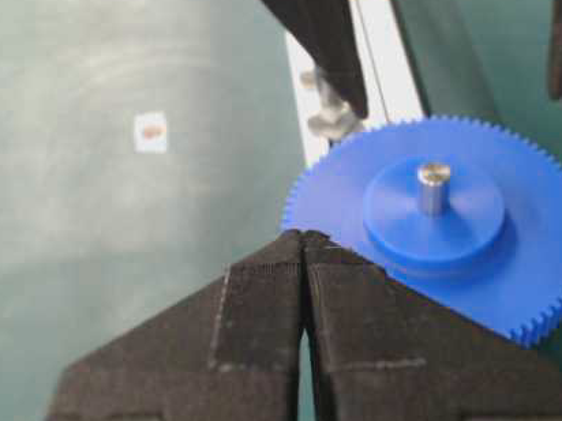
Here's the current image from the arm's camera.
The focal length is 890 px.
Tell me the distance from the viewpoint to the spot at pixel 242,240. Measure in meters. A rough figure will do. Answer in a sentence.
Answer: Along the camera's viewing axis, the spot at pixel 242,240 is 0.43 m out.
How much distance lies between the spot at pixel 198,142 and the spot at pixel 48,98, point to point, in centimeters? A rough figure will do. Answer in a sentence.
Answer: The 3D distance between the spot at pixel 198,142 and the spot at pixel 48,98 comes to 10 cm.
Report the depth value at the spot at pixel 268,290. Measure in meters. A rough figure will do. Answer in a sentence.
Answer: The spot at pixel 268,290 has a depth from the camera of 0.12 m.
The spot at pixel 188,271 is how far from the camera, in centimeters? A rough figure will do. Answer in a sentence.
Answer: Measured from the camera, the spot at pixel 188,271 is 42 cm away.
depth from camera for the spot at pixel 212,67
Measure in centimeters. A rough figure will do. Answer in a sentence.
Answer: The distance from the camera to the spot at pixel 212,67 is 52 cm.
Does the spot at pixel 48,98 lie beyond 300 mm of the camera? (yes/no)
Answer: yes
